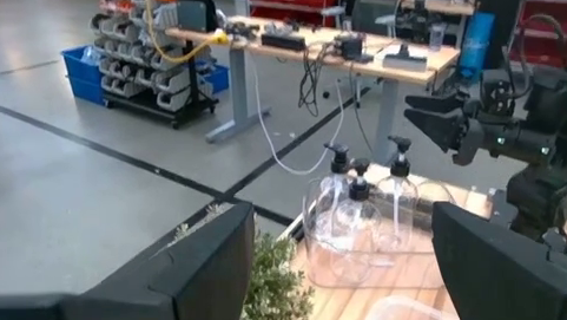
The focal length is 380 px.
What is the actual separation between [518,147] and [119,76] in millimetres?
3224

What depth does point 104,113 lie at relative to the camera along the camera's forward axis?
131.58 inches

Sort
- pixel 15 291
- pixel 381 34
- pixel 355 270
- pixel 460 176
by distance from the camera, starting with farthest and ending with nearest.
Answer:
pixel 381 34
pixel 460 176
pixel 15 291
pixel 355 270

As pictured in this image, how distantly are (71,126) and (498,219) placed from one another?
3.234 metres

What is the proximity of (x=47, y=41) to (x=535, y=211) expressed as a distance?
5.897 metres

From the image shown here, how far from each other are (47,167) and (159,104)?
876 mm

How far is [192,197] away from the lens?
90.98 inches

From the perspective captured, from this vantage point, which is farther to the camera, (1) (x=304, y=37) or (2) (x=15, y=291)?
(1) (x=304, y=37)

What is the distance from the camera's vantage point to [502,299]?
0.072m

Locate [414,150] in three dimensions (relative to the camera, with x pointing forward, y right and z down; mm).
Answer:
(2820, 991, -71)

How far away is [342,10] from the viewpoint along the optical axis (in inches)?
137.45

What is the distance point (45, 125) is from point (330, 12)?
2.607 metres

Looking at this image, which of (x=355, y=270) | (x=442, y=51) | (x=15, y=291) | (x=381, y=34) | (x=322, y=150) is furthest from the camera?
(x=381, y=34)

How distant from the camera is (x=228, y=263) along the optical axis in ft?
0.271

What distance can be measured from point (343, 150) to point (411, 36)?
2076mm

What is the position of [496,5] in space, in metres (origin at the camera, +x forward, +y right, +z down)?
(3.795, 2.234, -1.618)

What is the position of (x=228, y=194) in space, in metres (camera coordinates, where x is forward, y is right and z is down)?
(2.347, -0.331, 0.207)

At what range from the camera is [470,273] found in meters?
0.083

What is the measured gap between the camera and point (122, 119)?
3.251m

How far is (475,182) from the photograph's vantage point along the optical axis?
2441 millimetres

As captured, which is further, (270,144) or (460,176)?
(270,144)

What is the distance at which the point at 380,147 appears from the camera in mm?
2638

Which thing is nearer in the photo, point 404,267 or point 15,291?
point 404,267
